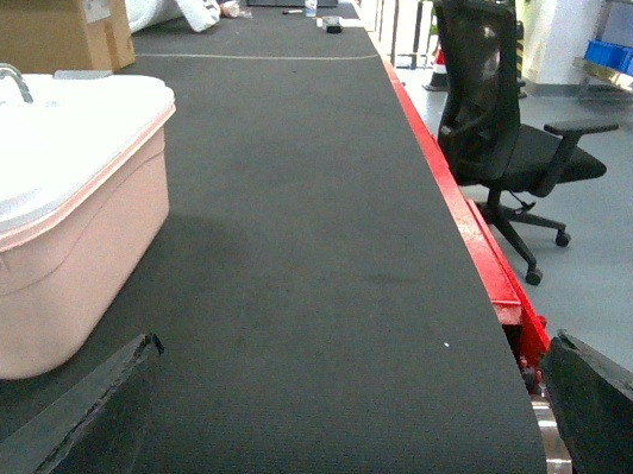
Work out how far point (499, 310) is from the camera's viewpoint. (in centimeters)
about 45.6 centimetres
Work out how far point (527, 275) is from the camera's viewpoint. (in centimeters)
about 183.5 centimetres
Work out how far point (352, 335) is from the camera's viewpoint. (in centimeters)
about 41.3 centimetres
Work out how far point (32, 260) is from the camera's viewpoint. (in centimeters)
about 29.9 centimetres
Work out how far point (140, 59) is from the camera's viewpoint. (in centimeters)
about 141.7 centimetres
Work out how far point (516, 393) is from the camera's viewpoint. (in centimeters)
about 36.4 centimetres
